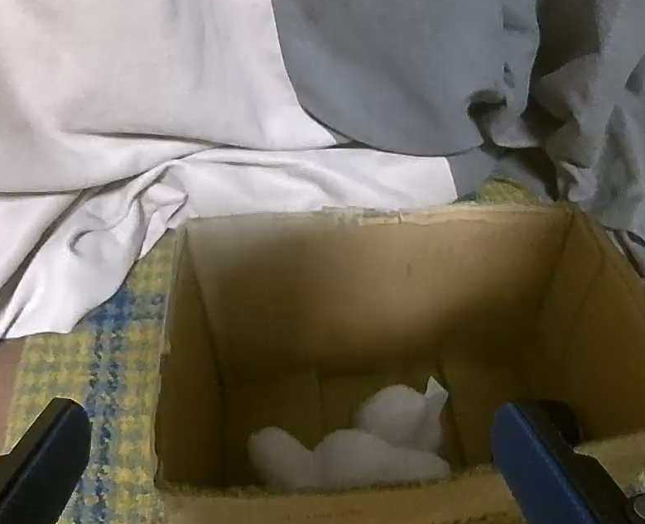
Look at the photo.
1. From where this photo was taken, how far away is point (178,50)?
From the lens, point (178,50) is about 13.2 in away.
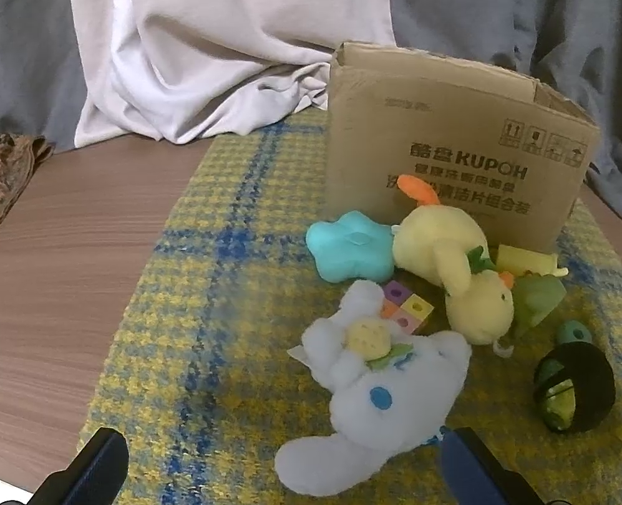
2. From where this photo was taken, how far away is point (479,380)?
From the lens, point (479,380) is about 9.6 in away.
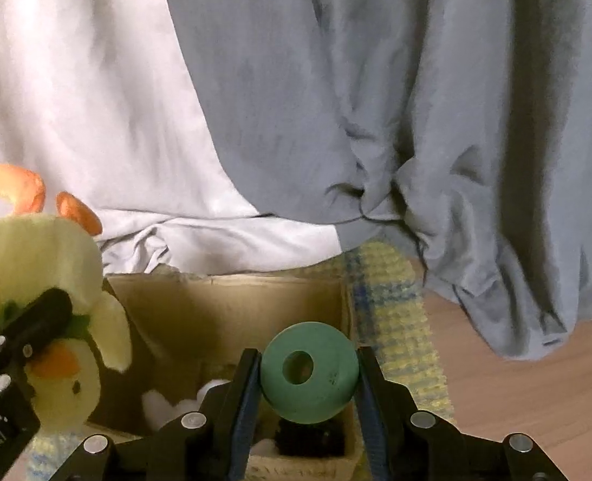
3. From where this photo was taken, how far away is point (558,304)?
From the lens, point (558,304) is about 12.1 in away.
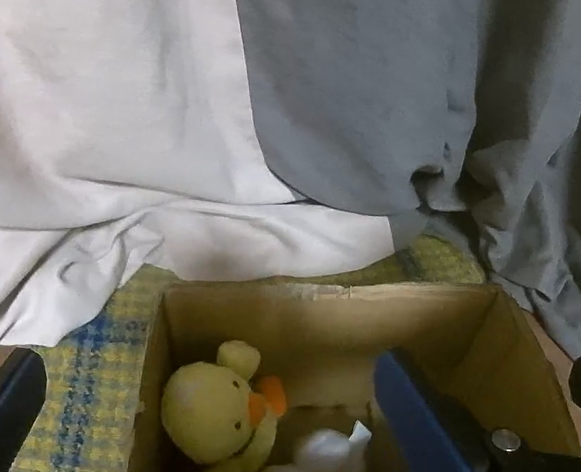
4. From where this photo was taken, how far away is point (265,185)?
From the lens, point (265,185) is about 18.4 in away.
